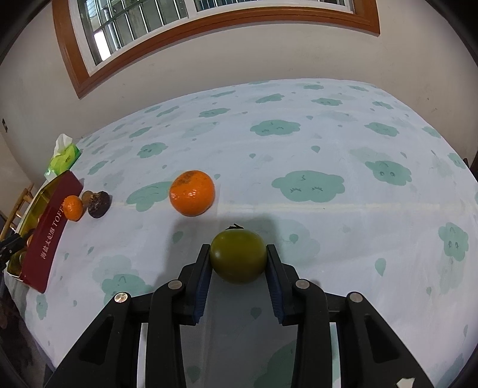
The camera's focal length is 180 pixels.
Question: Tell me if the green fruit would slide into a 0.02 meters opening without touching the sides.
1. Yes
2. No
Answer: 2

